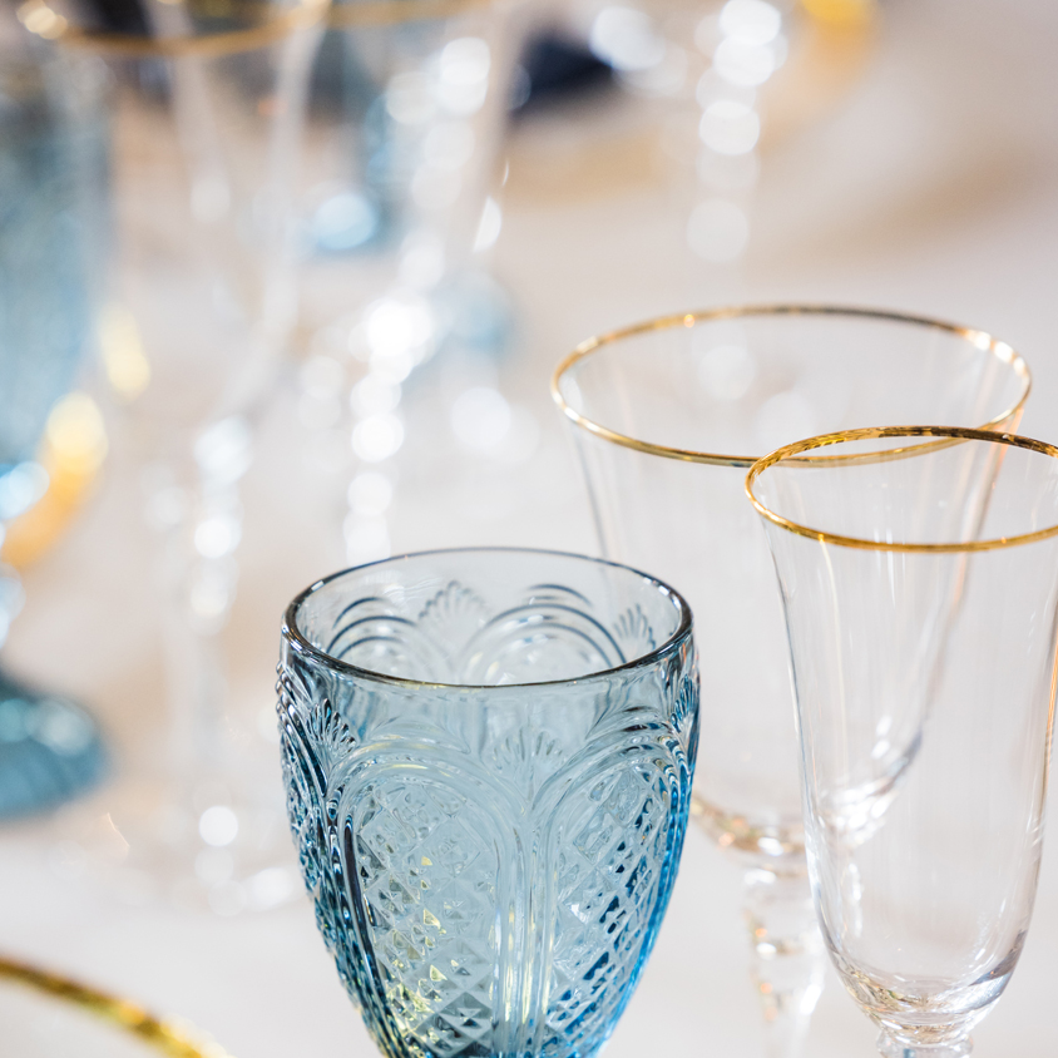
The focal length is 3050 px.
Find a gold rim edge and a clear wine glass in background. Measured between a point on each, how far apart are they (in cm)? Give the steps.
Gold rim edge: at (767, 311), depth ≈ 62.6 cm
Clear wine glass in background: at (746, 767), depth ≈ 60.9 cm
Gap across the image ≈ 9.4 cm
Depth gap = 62.6 − 60.9 = 1.7 cm
Distance = √(gap across the image² + depth gap²) = √(9.4² + 1.7²) = 9.6 cm
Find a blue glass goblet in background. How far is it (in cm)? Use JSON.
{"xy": [492, 953], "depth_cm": 55.2}
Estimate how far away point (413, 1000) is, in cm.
56.2
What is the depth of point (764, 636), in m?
0.602
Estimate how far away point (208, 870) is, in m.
0.817
